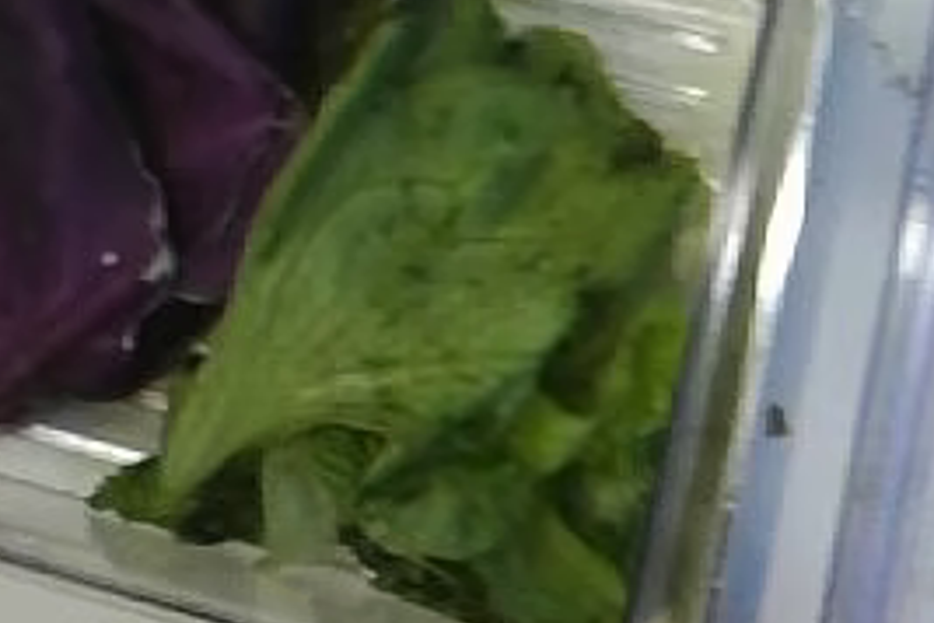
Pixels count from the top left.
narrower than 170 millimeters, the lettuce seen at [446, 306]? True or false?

True.

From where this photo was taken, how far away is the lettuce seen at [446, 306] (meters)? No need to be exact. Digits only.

0.28

